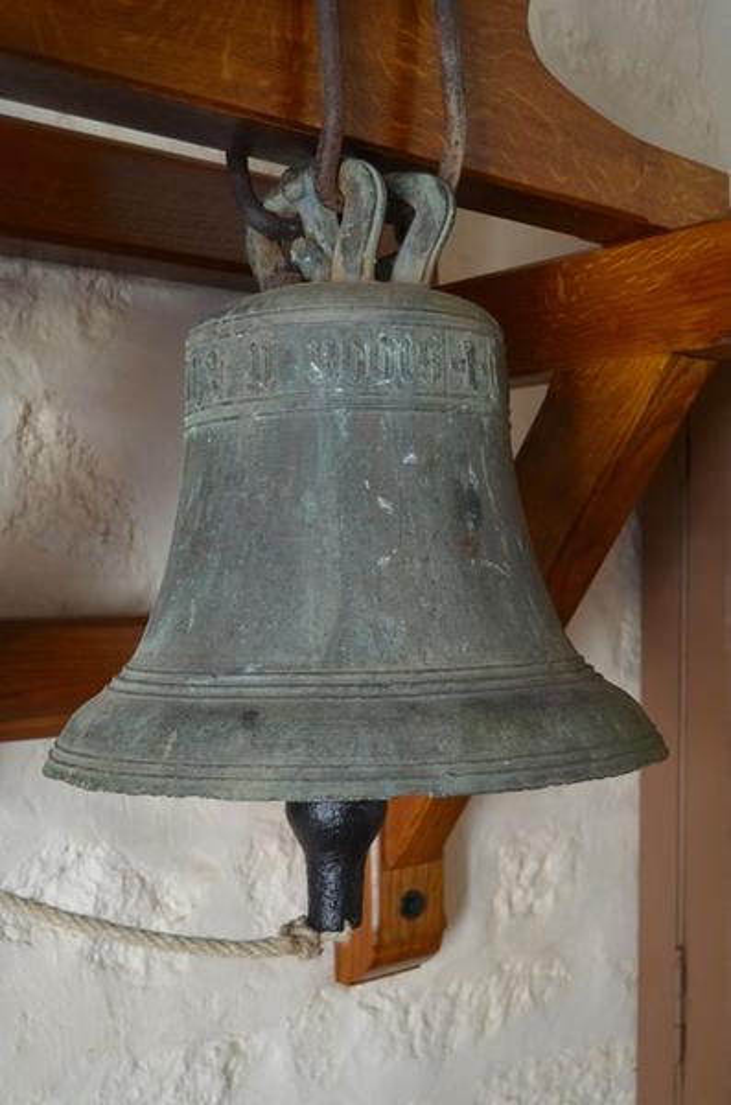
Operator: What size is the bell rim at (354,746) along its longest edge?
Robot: 41 cm.
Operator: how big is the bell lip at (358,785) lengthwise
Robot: 42 cm.
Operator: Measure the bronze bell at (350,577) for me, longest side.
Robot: 44 cm.
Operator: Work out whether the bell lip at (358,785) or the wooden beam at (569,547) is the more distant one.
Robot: The wooden beam.
